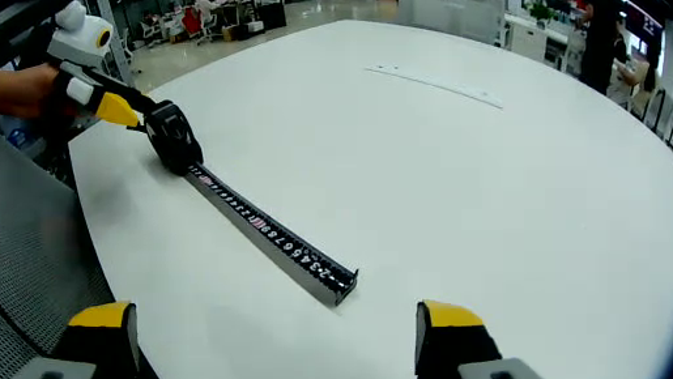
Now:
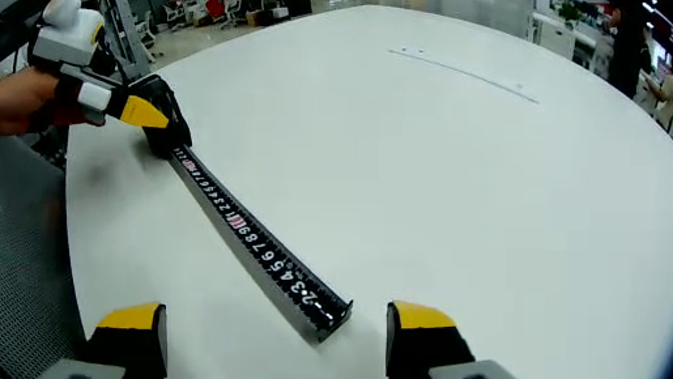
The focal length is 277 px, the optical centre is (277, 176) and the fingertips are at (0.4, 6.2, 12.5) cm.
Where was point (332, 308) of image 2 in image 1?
[343, 278]
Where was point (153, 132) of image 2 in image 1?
[169, 151]
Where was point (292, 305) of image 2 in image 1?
[312, 279]
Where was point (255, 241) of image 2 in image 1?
[276, 236]
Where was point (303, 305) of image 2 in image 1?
[321, 278]
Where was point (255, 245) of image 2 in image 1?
[277, 239]
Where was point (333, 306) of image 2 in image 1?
[343, 276]
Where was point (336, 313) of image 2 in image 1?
[346, 281]
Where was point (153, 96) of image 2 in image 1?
[169, 119]
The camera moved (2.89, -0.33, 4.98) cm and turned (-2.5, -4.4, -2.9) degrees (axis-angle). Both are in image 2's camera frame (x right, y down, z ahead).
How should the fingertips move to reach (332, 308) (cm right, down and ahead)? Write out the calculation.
Same point in image 1: (343, 278)
Lens distortion: too large to triangulate
Depth: about 13.5 cm
Right of the camera: about 3.0 cm
Down from the camera: about 7.1 cm
Offset = (right, down, depth) - fingertips = (3.0, 7.1, 13.5) - (0.4, 6.2, 12.5) = (2.6, 0.9, 1.0) cm
Between the fingers? maybe
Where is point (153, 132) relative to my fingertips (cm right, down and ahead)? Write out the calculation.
Same point in image 1: (169, 151)
Lens distortion: too large to triangulate
Depth: about 28.1 cm
Right of the camera: about -13.7 cm
Down from the camera: about -4.9 cm
Offset = (right, down, depth) - fingertips = (-13.7, -4.9, 28.1) - (0.4, 6.2, 12.5) = (-14.1, -11.1, 15.6) cm
Between the fingers? no
